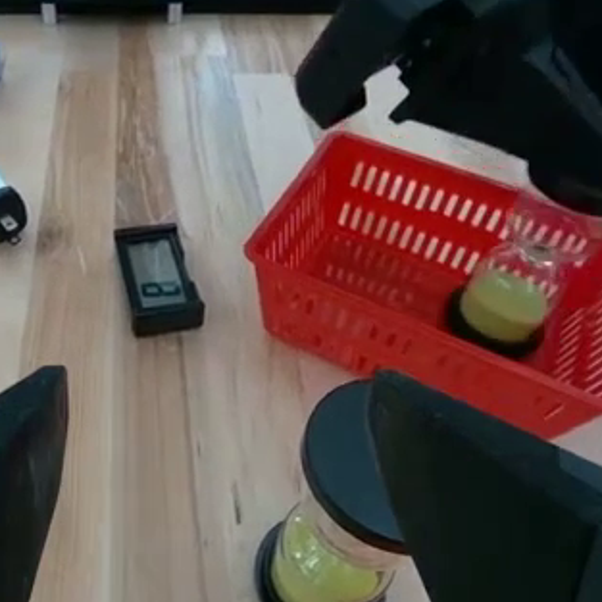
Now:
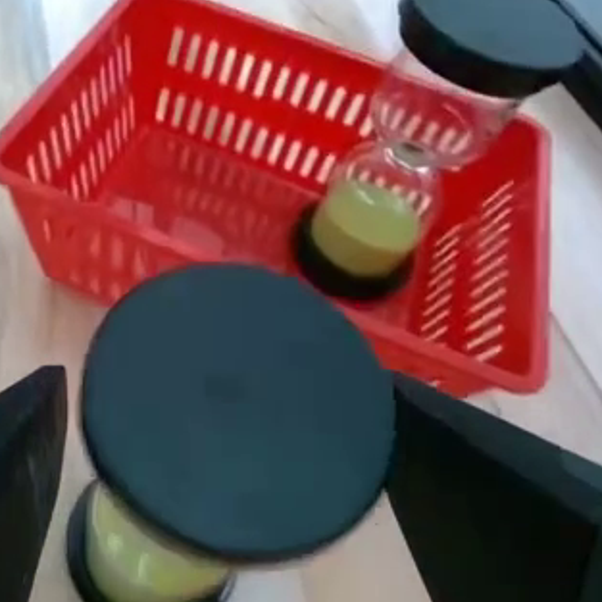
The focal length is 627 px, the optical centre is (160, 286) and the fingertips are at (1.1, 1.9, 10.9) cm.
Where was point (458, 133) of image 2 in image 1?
[577, 238]
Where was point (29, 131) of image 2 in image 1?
[270, 230]
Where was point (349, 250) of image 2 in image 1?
[492, 322]
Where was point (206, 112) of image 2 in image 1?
[377, 220]
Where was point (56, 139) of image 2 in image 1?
[281, 236]
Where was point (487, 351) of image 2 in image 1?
[601, 391]
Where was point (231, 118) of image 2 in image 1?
[397, 224]
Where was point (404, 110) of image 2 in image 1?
[533, 221]
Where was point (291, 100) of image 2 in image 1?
[444, 213]
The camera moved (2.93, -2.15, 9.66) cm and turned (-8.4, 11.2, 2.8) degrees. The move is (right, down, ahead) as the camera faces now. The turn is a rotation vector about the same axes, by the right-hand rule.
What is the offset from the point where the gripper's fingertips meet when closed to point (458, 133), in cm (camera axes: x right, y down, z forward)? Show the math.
Match in image 1: (577, 238)
Lens distortion: small, but there's too little parallax to triangulate reliably
Estimated depth ≈ 17.1 cm
Right of the camera = (x - centre x) × depth / focal length = (458 - 160) × 17.1 / 627 = 8.1 cm
Down from the camera = (y - centre y) × depth / focal length = (133 - 286) × 17.1 / 627 = -4.2 cm
From the fingertips = (right, down, depth) - fingertips = (8.1, -4.2, 17.1) - (1.1, 1.9, 10.9) = (7.0, -6.1, 6.2) cm
Would closing now pinch that exact spot? no
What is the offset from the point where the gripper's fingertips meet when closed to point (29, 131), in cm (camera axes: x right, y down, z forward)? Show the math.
Match in image 1: (270, 230)
Lens distortion: small
Without the rotation = (270, 230) rotated by (8.4, -11.2, -2.8) degrees = (142, 134)
Parallax in x = 142 - 29 = 113 px
Pixels from centre = 142 - 160 = -18 px
Depth = (focal length × move right - pixels from centre × move ahead) / parallax = (627 × 2.93 - (-18) × 9.66) / 113 = (1837.11 - (-173.88)) / 113 = 2010.99 / 113 = 17.8 cm
Right of the camera = (x - centre x) × depth / focal length = (29 - 160) × 17.8 / 627 = -3.7 cm
Down from the camera = (y - centre y) × depth / focal length = (131 - 286) × 17.8 / 627 = -4.4 cm
From the fingertips = (right, down, depth) - fingertips = (-3.7, -4.4, 17.8) - (1.1, 1.9, 10.9) = (-4.8, -6.3, 6.9) cm
Would closing now pinch that exact spot? no
